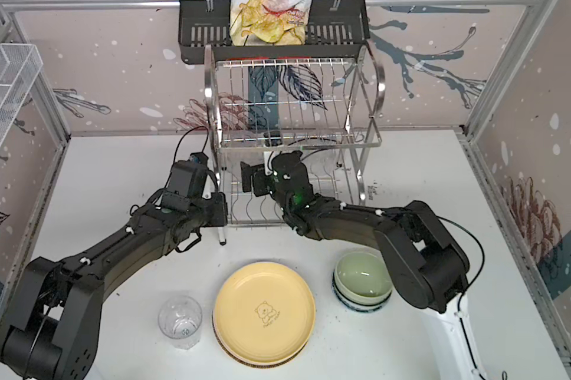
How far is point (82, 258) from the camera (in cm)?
51.2
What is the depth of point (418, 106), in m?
1.223
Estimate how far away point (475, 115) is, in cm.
122.1
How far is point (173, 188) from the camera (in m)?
0.722
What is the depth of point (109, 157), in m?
1.216
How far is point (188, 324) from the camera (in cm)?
88.0
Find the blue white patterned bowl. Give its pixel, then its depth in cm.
(363, 308), 83.2 cm
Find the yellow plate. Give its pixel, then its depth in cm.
(263, 313), 86.2 cm
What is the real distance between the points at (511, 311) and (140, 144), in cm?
99.3
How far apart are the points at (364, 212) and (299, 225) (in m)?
0.146
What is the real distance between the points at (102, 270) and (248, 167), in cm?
47.0
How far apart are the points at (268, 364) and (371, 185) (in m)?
0.535
